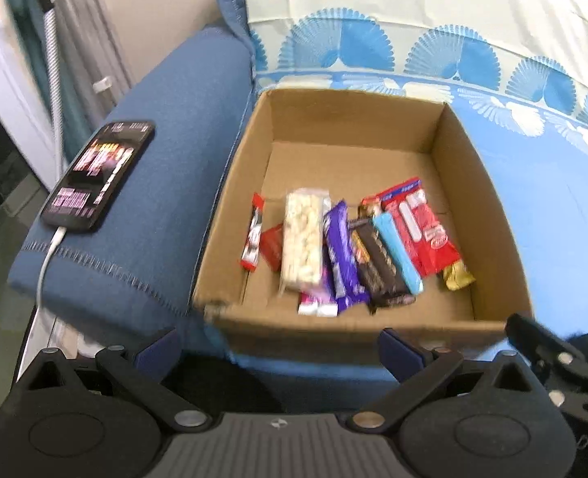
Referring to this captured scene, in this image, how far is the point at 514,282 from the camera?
22.3 cm

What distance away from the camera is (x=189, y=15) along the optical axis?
68.3 centimetres

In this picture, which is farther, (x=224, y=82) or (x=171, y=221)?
(x=224, y=82)

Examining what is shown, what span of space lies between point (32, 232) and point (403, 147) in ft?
1.708

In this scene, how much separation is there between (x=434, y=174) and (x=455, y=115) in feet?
0.336

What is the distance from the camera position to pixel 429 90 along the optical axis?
24.28 inches

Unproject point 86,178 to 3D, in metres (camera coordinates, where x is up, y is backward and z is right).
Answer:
(0.065, -0.249, -0.208)

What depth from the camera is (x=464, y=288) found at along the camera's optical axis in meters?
0.312

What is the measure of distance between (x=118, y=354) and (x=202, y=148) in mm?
319

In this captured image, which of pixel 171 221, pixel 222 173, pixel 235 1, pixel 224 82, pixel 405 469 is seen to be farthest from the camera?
pixel 235 1

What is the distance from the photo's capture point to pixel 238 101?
50.2 cm

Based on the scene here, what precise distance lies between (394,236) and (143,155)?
0.982 feet

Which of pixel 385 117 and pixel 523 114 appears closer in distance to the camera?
pixel 385 117

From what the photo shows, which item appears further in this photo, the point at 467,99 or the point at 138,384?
the point at 467,99

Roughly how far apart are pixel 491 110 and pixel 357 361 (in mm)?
691

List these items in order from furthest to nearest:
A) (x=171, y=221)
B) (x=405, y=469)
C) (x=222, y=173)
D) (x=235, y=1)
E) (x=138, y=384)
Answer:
(x=235, y=1) → (x=222, y=173) → (x=171, y=221) → (x=138, y=384) → (x=405, y=469)

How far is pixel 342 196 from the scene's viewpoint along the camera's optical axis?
410mm

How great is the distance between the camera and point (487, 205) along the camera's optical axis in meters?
0.284

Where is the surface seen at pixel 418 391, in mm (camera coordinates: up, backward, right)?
(-39, -67, 33)

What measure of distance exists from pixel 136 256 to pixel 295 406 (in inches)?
9.25

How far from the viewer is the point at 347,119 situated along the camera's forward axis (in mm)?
433

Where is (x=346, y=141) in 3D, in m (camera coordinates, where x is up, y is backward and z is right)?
(0.157, -0.467, 0.085)

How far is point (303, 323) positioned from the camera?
0.672 feet
